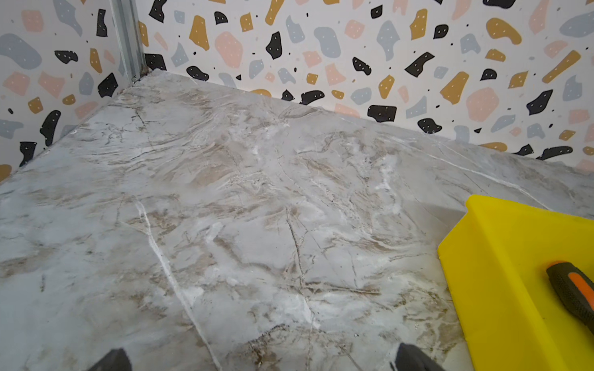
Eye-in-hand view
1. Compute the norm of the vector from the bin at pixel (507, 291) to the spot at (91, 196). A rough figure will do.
41 centimetres
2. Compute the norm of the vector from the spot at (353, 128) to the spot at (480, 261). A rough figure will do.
31 centimetres
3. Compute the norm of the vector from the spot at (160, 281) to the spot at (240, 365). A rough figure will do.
10 centimetres
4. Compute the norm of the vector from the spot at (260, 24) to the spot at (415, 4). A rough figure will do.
26 centimetres
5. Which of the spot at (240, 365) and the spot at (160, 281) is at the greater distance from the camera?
the spot at (160, 281)
